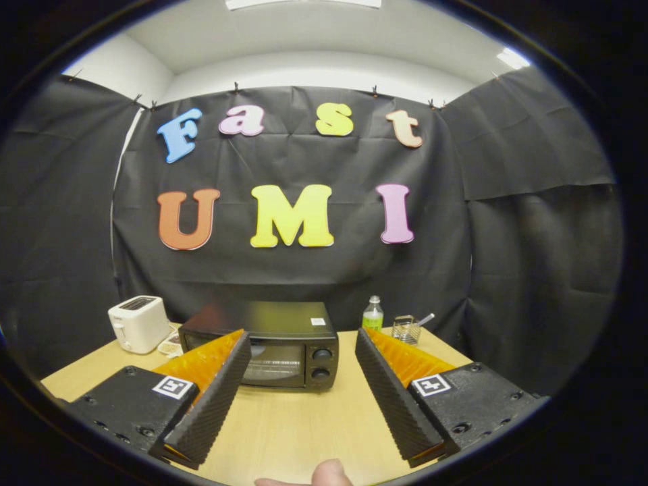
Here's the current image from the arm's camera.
1. How do the point at (129,180) and the green label @ (372,314) compare, which is closer to the camera?
green label @ (372,314)
2. How much distance lies between the green label @ (372,314) and the little pop-up toaster @ (138,322), point to point in mm? Roughly is fine. Number only.
688
3. Which is the closer of the two, the little pop-up toaster @ (138,322) or the point at (149,295)?
little pop-up toaster @ (138,322)
4. Could you check if the point at (182,181) is closer to the camera than 1200 mm? Reply YES or NO.
YES
